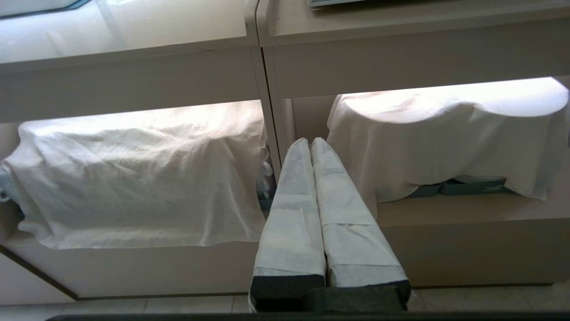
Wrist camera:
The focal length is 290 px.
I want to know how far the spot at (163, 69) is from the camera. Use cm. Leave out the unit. 45.8
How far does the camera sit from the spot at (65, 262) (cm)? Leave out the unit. 90.6
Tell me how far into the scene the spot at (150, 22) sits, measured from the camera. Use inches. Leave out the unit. 20.5
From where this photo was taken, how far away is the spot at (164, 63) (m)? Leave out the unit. 0.451
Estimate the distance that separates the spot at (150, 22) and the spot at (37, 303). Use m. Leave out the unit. 1.174
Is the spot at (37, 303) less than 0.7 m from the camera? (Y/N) N.
